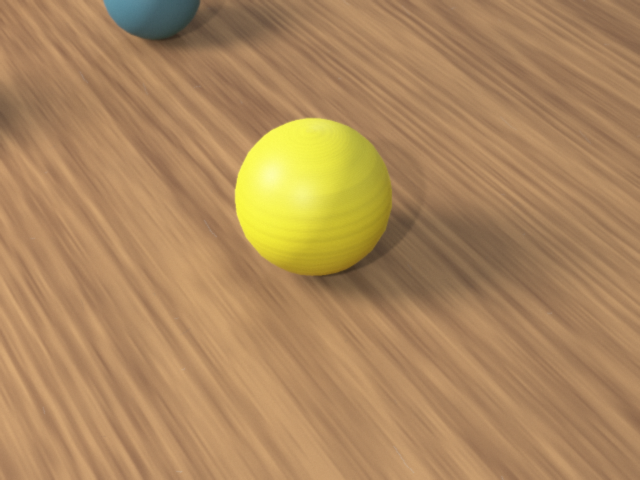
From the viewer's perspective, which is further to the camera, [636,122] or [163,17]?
[163,17]

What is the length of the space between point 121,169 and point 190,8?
0.131 m

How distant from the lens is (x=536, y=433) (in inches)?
18.06

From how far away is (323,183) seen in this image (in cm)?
49.5

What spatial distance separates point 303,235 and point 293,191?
0.018 meters

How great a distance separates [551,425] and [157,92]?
0.311 metres

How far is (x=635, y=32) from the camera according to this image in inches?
27.60

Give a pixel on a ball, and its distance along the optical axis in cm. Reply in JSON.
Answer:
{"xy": [313, 197], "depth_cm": 49.5}

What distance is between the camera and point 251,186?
0.507 metres

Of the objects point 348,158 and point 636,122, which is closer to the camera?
point 348,158

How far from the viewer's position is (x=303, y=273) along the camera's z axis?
0.522 m

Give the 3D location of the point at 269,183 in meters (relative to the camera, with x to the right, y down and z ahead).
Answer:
(-0.020, -0.023, 0.500)

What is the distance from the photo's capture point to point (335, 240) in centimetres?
50.2

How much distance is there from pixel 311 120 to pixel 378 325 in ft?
0.294

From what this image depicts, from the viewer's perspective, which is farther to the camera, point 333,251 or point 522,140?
point 522,140

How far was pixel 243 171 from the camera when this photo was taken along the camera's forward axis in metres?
0.516

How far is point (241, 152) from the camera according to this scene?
62.0 cm

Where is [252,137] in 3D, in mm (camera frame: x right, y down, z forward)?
(-34, -52, 631)
